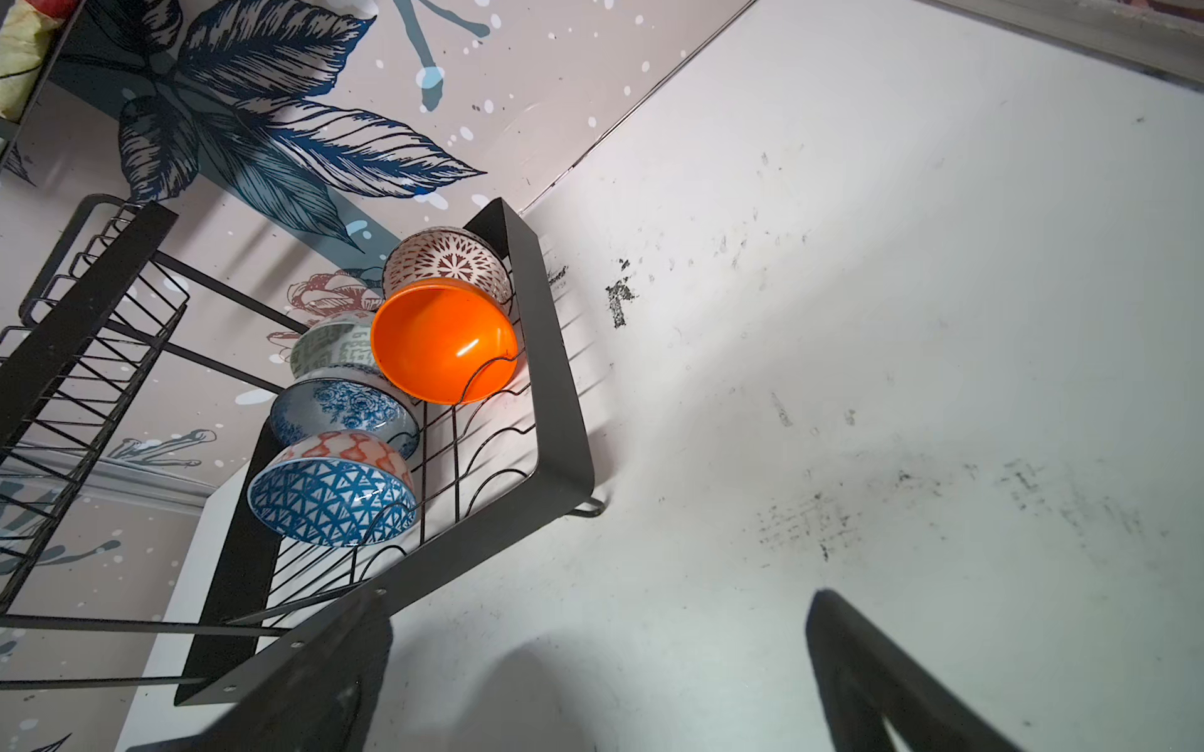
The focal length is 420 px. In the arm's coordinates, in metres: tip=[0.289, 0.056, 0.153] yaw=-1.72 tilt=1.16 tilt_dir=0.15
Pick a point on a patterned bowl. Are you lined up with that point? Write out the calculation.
Patterned bowl: pixel (332, 494)
Spot straight below the gripper: (770, 645)
Offset right in the picture ≈ -0.331 m
Offset up in the picture ≈ 0.114 m
Picture right, in the arm's axes = (cos(yaw), sin(yaw)) = (cos(-1.72), sin(-1.72)) = (-0.149, -0.989)
Picture up, in the arm's axes = (-sin(yaw), cos(yaw)) = (0.989, -0.149)
Move = offset right · picture right + offset up · picture up = -0.331 · (-0.149, -0.989) + 0.114 · (0.989, -0.149) = (0.162, 0.310) m
New position = tip + move = (0.289, 0.056) + (0.162, 0.310) = (0.451, 0.366) m
Length of the move = √(0.162² + 0.310²) = 0.350 m
Lined up (within 0.02 m)? 0.350 ≥ 0.02, so no
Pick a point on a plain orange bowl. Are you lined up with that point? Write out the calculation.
Plain orange bowl: pixel (441, 327)
Spot straight below the gripper: (770, 645)
Offset right in the picture ≈ -0.199 m
Offset up in the picture ≈ 0.217 m
Picture right, in the arm's axes = (cos(yaw), sin(yaw)) = (cos(-1.72), sin(-1.72)) = (-0.149, -0.989)
Picture up, in the arm's axes = (-sin(yaw), cos(yaw)) = (0.989, -0.149)
Move = offset right · picture right + offset up · picture up = -0.199 · (-0.149, -0.989) + 0.217 · (0.989, -0.149) = (0.244, 0.164) m
New position = tip + move = (0.289, 0.056) + (0.244, 0.164) = (0.533, 0.220) m
Length of the move = √(0.244² + 0.164²) = 0.294 m
Lined up (within 0.02 m)? 0.294 ≥ 0.02, so no
